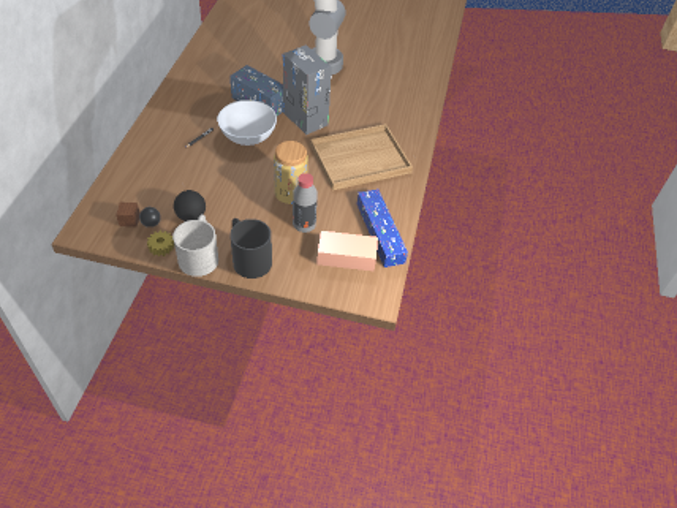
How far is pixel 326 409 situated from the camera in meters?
2.148

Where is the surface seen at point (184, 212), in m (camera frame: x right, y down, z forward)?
(-0.317, -0.085, 1.362)

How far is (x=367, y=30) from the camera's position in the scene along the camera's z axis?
190.8 centimetres

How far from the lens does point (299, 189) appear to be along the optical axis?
1327 millimetres

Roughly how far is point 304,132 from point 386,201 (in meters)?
0.289

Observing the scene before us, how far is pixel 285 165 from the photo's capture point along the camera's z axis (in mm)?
1368

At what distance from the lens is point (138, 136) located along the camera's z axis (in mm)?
1567

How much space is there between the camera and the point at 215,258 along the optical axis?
1319mm

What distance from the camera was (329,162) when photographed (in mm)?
1546

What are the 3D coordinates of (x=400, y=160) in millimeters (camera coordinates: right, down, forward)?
(145, -220, 1563)

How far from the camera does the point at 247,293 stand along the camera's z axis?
4.325 feet

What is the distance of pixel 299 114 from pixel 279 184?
253mm

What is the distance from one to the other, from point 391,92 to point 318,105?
26.0 cm

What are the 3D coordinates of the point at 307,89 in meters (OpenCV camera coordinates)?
(-0.071, -0.372, 1.502)

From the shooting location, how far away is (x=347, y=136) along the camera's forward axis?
5.250 feet
